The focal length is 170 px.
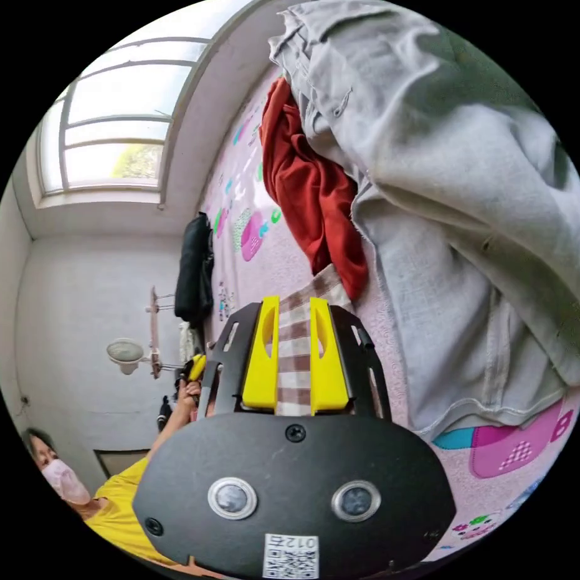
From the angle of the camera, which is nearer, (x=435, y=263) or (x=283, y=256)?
(x=435, y=263)

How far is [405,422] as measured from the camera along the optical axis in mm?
152

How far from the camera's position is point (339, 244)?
8.20 inches

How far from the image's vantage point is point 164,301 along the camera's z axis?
144.2cm

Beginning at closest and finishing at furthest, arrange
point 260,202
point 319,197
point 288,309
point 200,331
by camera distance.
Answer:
1. point 319,197
2. point 288,309
3. point 260,202
4. point 200,331

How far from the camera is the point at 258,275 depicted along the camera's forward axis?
0.451 metres

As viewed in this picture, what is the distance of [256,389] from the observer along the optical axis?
60 millimetres

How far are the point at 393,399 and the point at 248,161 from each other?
2.836 ft

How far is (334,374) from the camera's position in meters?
0.067

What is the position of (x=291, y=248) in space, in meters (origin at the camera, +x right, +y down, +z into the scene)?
(0.002, -0.086, 0.352)

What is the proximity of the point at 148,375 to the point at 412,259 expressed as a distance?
1987 millimetres

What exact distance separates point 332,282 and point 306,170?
0.177m

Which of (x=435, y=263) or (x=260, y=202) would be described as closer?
(x=435, y=263)

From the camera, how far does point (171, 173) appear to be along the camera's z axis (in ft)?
3.925

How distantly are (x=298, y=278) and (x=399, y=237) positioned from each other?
0.673 feet

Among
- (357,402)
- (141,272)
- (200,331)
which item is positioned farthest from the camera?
(141,272)

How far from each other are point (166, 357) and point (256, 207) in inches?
63.77

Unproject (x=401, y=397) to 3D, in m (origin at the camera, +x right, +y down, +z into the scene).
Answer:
(0.139, 0.133, 0.165)

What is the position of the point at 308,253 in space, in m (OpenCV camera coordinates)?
(0.027, -0.053, 0.250)

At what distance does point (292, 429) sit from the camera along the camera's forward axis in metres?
0.043

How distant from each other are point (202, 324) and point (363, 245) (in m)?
1.118

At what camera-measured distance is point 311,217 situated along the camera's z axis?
0.240 m
